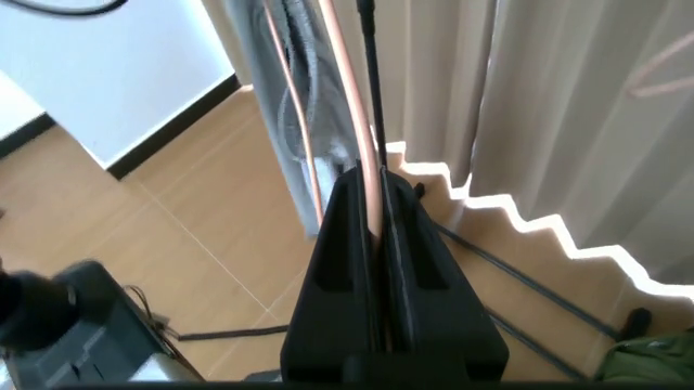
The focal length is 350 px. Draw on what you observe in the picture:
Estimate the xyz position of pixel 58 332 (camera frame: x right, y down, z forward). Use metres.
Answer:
(-0.348, 0.166, 0.423)

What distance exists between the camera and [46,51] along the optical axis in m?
1.275

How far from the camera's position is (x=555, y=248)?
103.8 cm

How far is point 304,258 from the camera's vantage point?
4.043ft

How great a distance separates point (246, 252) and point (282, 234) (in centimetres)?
14.7

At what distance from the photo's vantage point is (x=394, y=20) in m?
0.889

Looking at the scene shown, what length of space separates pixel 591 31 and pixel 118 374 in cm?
92.4

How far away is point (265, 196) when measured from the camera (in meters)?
1.405

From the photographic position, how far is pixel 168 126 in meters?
1.716

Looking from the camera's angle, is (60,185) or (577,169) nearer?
(577,169)

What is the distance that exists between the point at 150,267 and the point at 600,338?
1497mm

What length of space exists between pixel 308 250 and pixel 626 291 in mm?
938

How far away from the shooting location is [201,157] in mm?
1604

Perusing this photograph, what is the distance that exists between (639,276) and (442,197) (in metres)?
0.573

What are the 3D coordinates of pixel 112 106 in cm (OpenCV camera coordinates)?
(-102.4, -39.2, 154.0)

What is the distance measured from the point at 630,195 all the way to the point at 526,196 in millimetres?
252

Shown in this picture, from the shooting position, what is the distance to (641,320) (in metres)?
0.904

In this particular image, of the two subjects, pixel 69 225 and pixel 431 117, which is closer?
pixel 431 117

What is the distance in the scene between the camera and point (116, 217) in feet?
5.083

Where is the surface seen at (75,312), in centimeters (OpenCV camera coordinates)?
(-34.0, 14.8, 44.1)

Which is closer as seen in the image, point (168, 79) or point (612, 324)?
point (612, 324)
